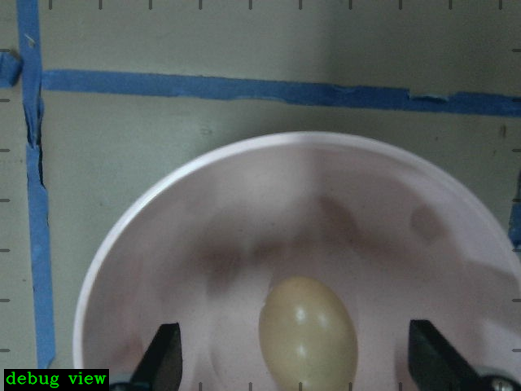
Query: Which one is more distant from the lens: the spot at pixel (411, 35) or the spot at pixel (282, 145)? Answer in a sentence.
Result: The spot at pixel (411, 35) is further.
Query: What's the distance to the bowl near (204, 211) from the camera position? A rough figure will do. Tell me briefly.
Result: Approximately 16 centimeters.
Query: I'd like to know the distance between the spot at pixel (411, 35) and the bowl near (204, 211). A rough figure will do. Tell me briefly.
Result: Just about 12 centimeters.
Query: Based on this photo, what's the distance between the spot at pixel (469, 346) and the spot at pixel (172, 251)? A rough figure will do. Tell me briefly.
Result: Approximately 12 centimeters.
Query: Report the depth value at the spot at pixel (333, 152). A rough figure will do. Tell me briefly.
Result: 13 centimeters, roughly.
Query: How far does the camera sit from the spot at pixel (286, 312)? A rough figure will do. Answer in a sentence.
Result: I'd say 16 centimeters.
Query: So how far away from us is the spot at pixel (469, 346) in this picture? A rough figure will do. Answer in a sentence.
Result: I'd say 14 centimeters.
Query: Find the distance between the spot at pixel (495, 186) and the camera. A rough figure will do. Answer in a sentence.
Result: It's roughly 18 centimeters from the lens.
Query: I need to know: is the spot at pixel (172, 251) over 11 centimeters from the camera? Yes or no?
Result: Yes.
